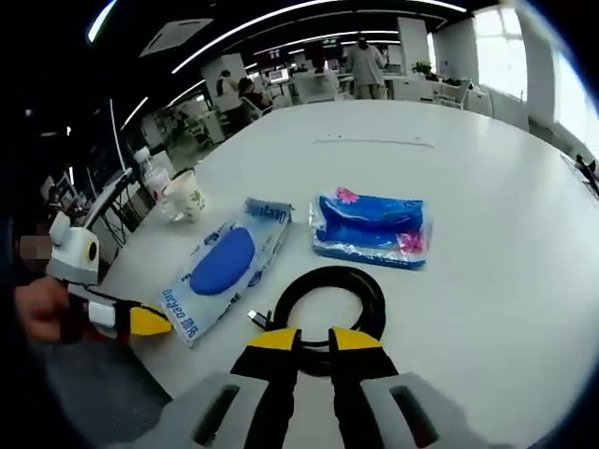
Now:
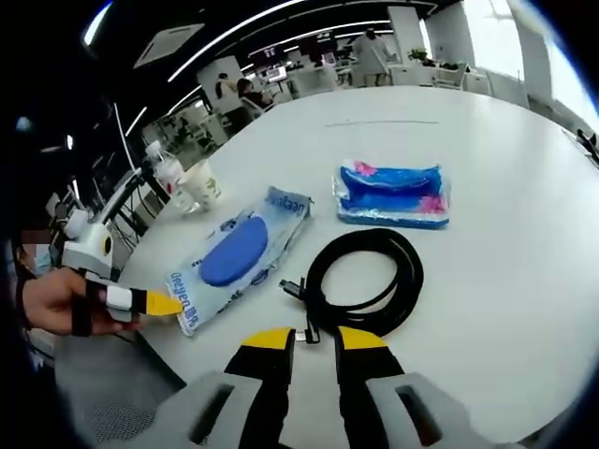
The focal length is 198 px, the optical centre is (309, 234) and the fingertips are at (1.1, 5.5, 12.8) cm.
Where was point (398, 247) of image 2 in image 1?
[367, 288]
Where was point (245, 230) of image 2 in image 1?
[229, 241]
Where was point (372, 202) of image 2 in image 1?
[348, 236]
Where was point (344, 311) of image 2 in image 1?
[307, 346]
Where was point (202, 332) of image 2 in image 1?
[191, 348]
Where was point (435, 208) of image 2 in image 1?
[413, 246]
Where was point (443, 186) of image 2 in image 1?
[424, 224]
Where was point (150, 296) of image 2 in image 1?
[134, 316]
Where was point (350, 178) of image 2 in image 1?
[328, 208]
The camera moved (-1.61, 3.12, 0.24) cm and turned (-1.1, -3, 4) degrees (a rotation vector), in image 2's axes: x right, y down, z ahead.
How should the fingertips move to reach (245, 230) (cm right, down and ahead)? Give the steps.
Match in image 1: (229, 241)
Lens distortion: too large to triangulate
Estimated depth: about 25.5 cm
Right of the camera: about -8.5 cm
Down from the camera: about -0.6 cm
From the fingertips = (right, down, depth) - fingertips = (-8.5, -0.6, 25.5) - (1.1, 5.5, 12.8) = (-9.6, -6.1, 12.7) cm
Would the fingertips close on that exact spot? no
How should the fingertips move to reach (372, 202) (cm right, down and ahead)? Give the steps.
Match in image 1: (348, 236)
Lens distortion: small
Corrected for the turn = (348, 236) rotated by (1.1, 3, -4) degrees = (359, 229)
Parallax in y = 229 - 202 = 27 px
Pixels from centre = 229 - 234 = -5 px
Depth = (focal length * move down - pixels from centre * move ahead) / parallax = (198 * 3.12 - (-5) * 0.24) / 27 = (617.76 - (-1.2)) / 27 = 618.96 / 27 = 22.9 cm
Right of the camera: about 7.6 cm
Down from the camera: about -3.9 cm
From the fingertips = (right, down, depth) - fingertips = (7.6, -3.9, 22.9) - (1.1, 5.5, 12.8) = (6.5, -9.4, 10.1) cm
Would the fingertips close on that exact spot? no
